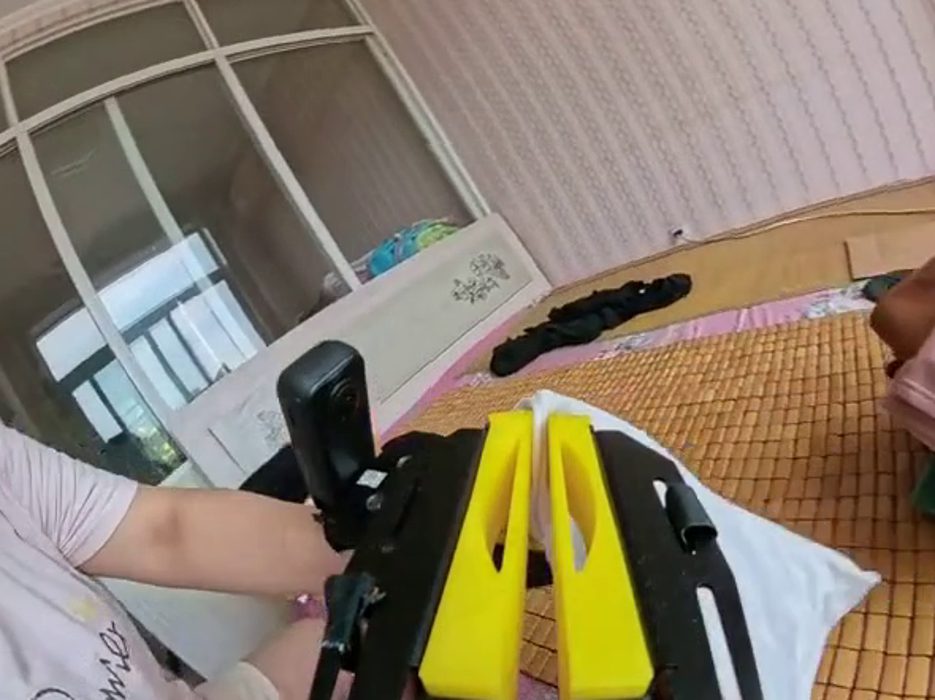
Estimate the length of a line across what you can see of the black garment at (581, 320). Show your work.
Physical size ≈ 73.7 cm
Endpoints: (491, 358), (689, 277)
Apparent size = sqrt((689 - 491)^2 + (358 - 277)^2) = 214 px
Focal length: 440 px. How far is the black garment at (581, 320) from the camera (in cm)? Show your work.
Distance = focal length * physical size / apparent size = 440 * 73.7 / 214 = 151.5 cm
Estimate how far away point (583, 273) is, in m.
2.200
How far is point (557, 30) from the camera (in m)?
1.492
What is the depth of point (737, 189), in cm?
159.3
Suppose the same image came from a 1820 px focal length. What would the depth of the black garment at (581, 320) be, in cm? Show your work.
Distance = focal length * physical size / apparent size = 1820 * 73.7 / 214 = 626.8 cm
